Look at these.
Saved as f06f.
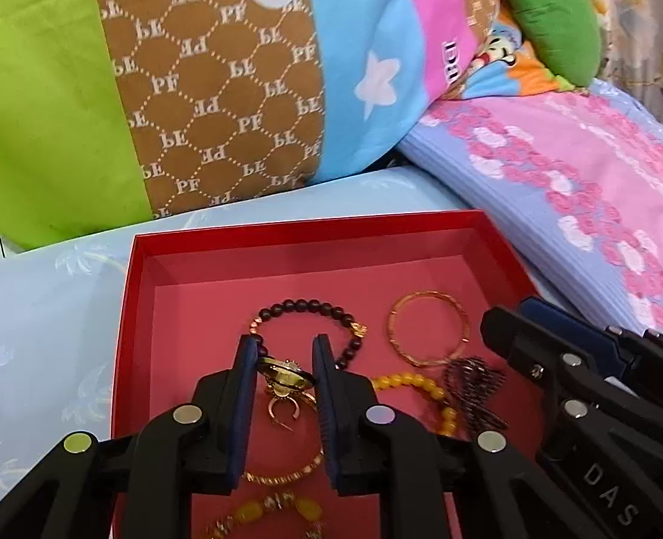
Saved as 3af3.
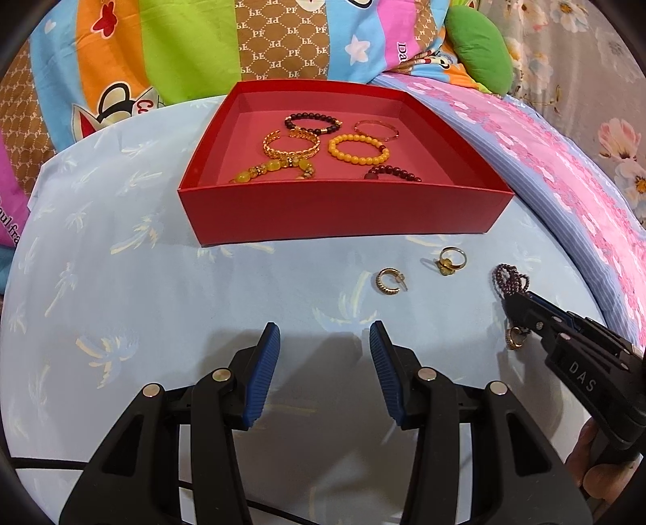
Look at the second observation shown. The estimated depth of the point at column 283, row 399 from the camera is 4 inches.
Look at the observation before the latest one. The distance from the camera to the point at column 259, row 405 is 7 inches.
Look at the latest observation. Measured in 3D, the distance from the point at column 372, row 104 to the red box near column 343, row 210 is 10 inches.
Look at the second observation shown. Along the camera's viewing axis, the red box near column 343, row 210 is 6 inches out.
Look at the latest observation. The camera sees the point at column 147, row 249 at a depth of 6 inches.
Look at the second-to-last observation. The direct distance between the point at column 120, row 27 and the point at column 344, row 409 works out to 9 inches.
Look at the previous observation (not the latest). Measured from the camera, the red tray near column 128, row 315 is 6 inches away.
